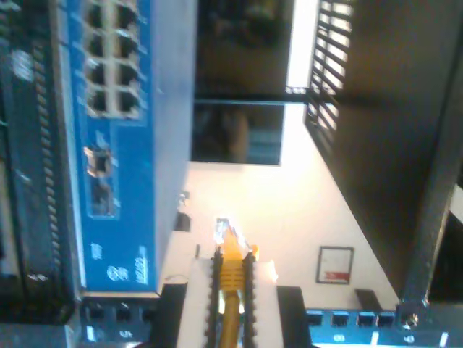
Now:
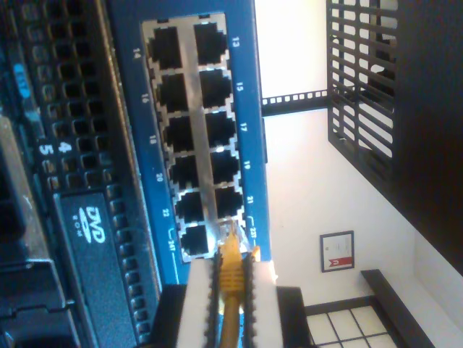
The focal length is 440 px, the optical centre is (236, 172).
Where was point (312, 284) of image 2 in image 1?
[307, 293]
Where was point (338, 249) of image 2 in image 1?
[335, 263]
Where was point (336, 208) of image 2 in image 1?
[340, 222]
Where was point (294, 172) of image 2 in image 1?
[304, 180]
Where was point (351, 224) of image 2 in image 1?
[352, 240]
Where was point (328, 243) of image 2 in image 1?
[327, 255]
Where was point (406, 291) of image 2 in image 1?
hidden
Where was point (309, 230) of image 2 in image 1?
[310, 239]
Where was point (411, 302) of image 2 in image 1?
hidden
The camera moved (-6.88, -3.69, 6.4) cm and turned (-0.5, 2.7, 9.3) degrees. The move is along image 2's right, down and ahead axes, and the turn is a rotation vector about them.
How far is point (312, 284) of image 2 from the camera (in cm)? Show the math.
In image 1: (307, 293)
Lens distortion: small
With the camera's turn undone = (307, 293) rotated by (0.5, -2.7, -9.3) degrees = (304, 277)
Parallax in x = 304 - 312 = -8 px, too small to triangulate
Estimated depth ≈ 333.0 cm
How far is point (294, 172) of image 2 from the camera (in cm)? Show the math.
In image 1: (304, 180)
Lens distortion: small
With the camera's turn undone = (304, 180) rotated by (0.5, -2.7, -9.3) degrees = (283, 167)
Parallax in x = 283 - 294 = -11 px
Pixels from centre = 283 - 236 = 47 px
Depth = (focal length * move right - pixels from centre * move ahead) / parallax = (440 * (-6.88) - 47 * 6.4) / (-11) = (-3027.2 - 300.8) / (-11) = -3328 / (-11) = 302.5 cm
